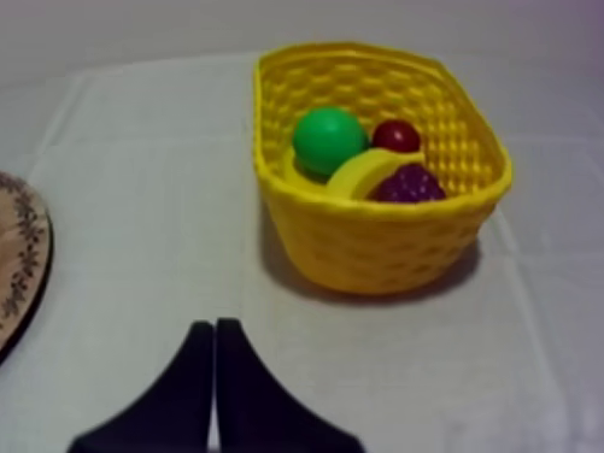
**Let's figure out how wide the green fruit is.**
62mm.

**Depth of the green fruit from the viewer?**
385mm.

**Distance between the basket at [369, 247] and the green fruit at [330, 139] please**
139mm.

